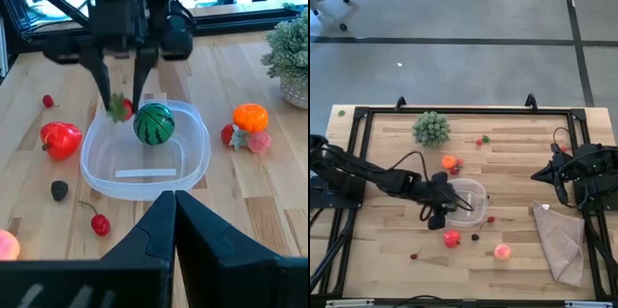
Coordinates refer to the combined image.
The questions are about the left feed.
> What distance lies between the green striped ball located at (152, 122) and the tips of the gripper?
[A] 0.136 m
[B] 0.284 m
[B]
